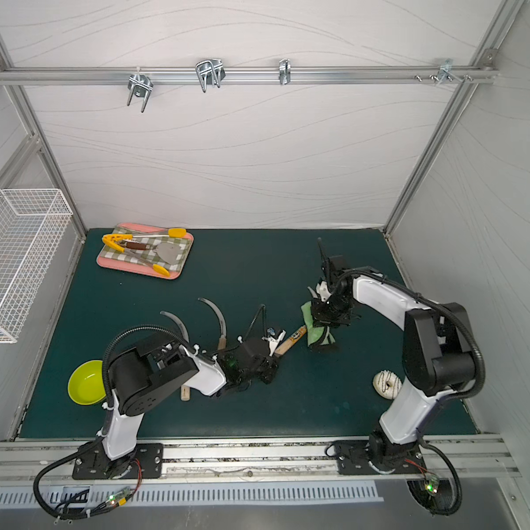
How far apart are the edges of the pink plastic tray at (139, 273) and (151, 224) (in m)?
0.223
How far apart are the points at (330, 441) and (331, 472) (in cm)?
6.3
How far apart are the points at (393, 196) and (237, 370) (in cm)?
87.9
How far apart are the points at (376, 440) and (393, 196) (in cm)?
84.2
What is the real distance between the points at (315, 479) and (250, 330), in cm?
37.2
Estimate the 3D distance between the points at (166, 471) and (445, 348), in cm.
63.2
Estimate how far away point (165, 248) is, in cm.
116.3
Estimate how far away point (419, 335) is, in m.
0.498
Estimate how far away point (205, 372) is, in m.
0.592
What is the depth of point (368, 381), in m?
0.866
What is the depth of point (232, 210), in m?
1.186
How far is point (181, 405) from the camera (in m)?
0.826
